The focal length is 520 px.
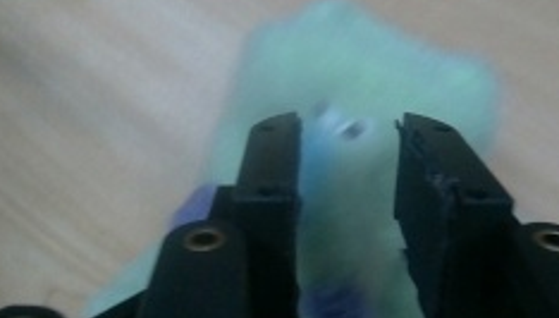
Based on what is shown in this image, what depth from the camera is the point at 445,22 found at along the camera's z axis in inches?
8.08

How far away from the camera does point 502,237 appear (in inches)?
2.65

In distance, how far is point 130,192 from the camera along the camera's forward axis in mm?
168

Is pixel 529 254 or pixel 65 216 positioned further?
pixel 65 216

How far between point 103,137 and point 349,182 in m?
0.106

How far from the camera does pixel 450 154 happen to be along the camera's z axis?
76mm

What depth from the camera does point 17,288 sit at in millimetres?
153

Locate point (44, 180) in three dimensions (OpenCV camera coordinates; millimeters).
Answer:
(-75, 7, 169)

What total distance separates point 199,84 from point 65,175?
5.4 centimetres

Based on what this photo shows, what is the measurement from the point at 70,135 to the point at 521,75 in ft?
0.542

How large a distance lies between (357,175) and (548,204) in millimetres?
98

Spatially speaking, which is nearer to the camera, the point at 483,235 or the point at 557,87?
the point at 483,235

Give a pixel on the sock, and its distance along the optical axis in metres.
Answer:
[366,75], 0.118 metres

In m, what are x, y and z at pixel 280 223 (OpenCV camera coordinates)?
(0.000, 0.008, 0.067)

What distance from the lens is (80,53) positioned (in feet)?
0.639

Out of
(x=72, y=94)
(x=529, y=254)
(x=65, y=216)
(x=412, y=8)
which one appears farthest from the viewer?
(x=412, y=8)

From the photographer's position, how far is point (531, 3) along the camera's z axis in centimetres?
21.1

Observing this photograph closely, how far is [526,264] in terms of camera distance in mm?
60
